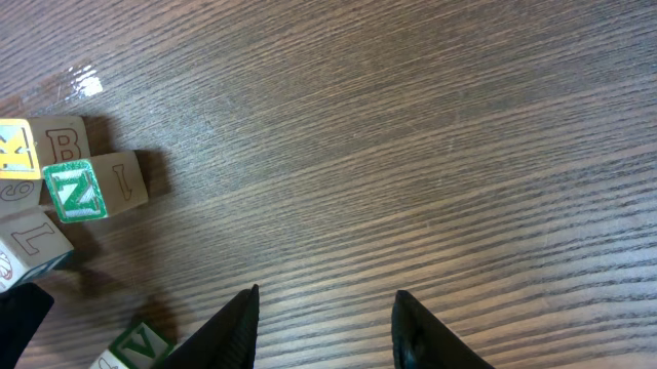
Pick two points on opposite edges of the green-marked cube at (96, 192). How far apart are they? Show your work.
Real span ≈ 2.9 cm
Edge pixels: (90, 158), (101, 218)
Span in the image = √((101 - 90)² + (218 - 158)²) = 61 px
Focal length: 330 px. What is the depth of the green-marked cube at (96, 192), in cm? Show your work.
Distance from the camera = focal length × real span / span in the image = 330 × 2.9 / 61 = 15.7 cm
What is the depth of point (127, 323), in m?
0.215
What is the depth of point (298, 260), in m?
0.181
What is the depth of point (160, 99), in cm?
17.3
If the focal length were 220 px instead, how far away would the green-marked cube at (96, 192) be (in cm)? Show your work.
Distance from the camera = focal length × real span / span in the image = 220 × 2.9 / 61 = 10.5 cm
